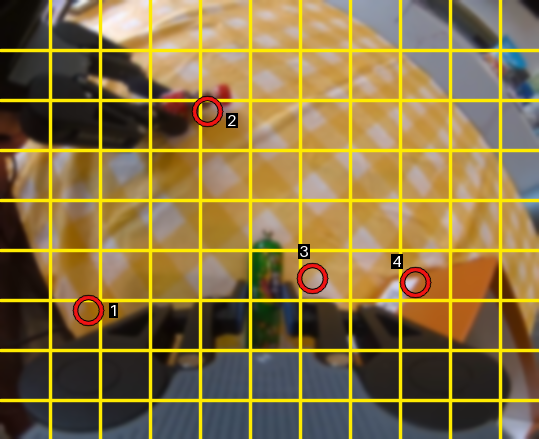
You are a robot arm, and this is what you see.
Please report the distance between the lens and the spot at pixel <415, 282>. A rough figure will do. 6 in
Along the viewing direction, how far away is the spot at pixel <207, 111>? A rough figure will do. 8 in
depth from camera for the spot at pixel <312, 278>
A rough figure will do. 7 in
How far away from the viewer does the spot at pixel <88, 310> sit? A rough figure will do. 6 in
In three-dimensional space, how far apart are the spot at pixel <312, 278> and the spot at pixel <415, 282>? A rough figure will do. 3 in
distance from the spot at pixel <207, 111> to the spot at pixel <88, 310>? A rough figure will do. 8 in
